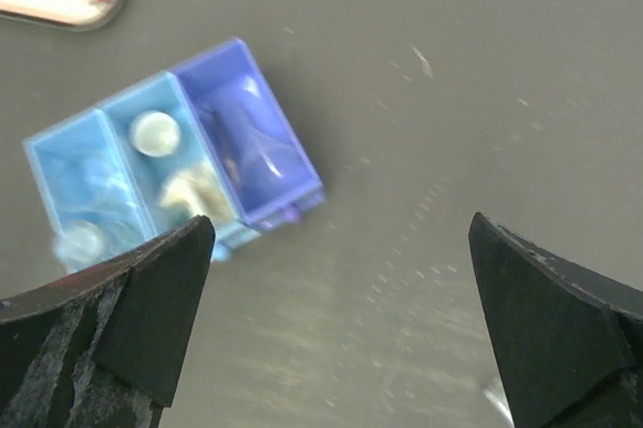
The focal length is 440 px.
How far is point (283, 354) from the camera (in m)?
0.421
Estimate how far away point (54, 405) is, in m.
0.070
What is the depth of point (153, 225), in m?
0.399
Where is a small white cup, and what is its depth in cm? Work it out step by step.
Position in the image: (156, 135)
Edges: (156, 112), (156, 156)
Size in the image = 156 − 112 = 44 px
Physical size ≈ 4.5 cm
Depth = focal length × physical size ÷ size in the image = 440 × 4.5 ÷ 44 = 45.0 cm
